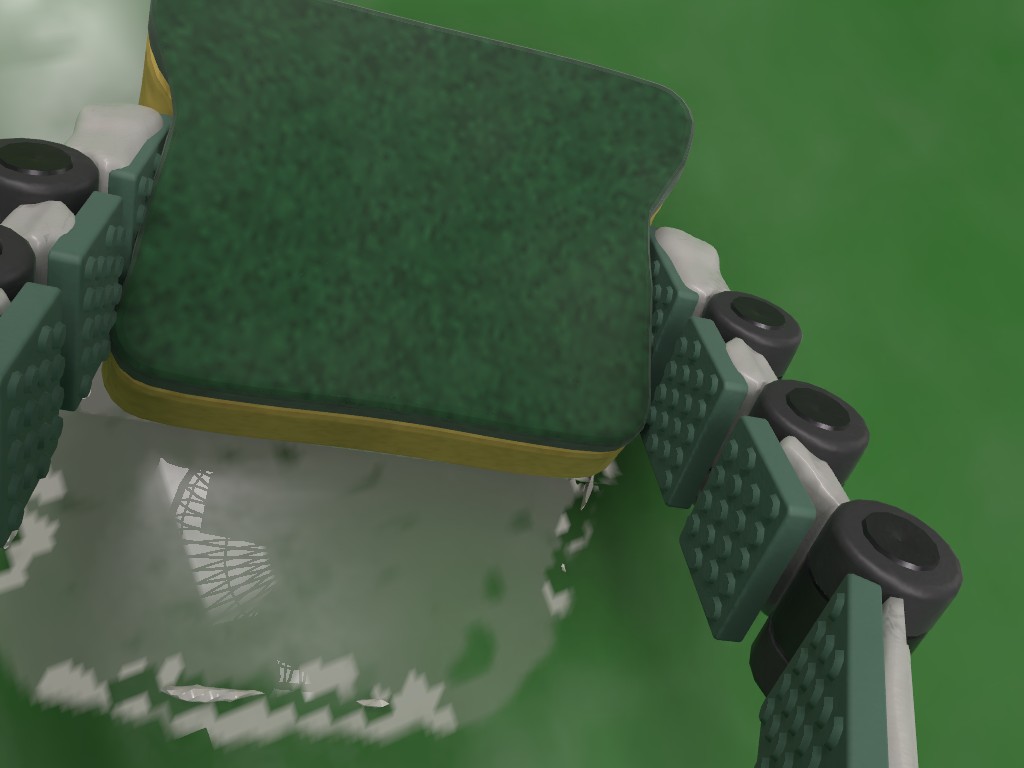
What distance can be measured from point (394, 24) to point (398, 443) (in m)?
0.07

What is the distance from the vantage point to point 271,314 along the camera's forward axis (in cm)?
13.5

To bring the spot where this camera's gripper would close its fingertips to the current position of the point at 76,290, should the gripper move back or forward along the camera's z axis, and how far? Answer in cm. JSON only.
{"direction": "back", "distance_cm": 3.9}

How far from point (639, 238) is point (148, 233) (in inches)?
2.89

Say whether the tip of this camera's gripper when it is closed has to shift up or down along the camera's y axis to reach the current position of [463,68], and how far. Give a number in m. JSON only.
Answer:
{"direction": "up", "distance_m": 0.035}

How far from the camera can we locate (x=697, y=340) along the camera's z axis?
13.5 centimetres

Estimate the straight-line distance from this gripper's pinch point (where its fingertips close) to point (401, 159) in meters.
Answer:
0.02

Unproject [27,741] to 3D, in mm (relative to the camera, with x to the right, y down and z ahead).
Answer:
(-72, 53, 143)

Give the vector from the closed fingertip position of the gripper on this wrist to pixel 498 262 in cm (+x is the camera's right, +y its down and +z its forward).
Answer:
(1.4, -0.2, 0.0)

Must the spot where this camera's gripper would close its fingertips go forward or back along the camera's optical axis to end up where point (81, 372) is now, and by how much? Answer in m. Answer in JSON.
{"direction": "back", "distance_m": 0.031}

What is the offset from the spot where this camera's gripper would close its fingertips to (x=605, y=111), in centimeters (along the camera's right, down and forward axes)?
(3.1, -2.9, 1.2)

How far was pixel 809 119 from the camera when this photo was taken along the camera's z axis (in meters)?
0.21

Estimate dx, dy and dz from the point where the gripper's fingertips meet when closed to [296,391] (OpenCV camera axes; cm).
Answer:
(-1.4, 1.8, -1.4)

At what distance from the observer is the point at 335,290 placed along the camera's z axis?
0.458 ft

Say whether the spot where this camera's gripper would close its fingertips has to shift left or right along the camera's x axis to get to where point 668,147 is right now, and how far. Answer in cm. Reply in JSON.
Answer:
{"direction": "right", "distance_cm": 4.2}

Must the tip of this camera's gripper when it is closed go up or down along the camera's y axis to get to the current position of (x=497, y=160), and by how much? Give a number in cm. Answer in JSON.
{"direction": "up", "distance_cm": 1.9}

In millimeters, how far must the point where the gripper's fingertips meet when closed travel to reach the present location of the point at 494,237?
15

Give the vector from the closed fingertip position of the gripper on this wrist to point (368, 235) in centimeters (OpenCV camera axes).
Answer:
(-0.6, -0.6, -0.4)

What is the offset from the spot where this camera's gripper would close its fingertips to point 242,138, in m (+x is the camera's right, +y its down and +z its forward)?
(-0.023, -0.019, -0.008)

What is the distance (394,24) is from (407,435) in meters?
0.07
